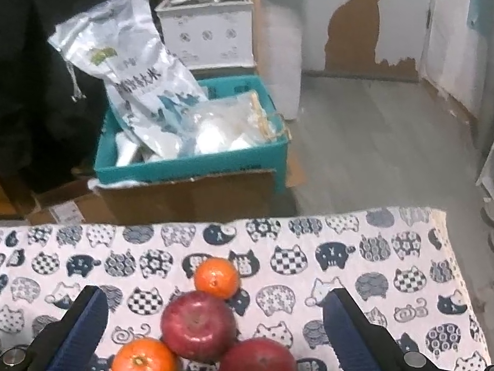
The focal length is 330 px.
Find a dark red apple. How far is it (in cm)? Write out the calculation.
Position in the image: (198, 324)
Edge pixels: (172, 300), (224, 352)
Size in pixels = √((224 − 172)² + (352 − 300)²) = 74 px
True size ≈ 6.7 cm
Distance = focal length × true size ÷ size in pixels = 330 × 6.7 ÷ 74 = 29.9 cm
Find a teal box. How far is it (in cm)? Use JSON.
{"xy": [271, 155], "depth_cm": 55.6}
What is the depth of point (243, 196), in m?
0.618
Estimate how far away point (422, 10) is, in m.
1.183
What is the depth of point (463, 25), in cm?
101.8
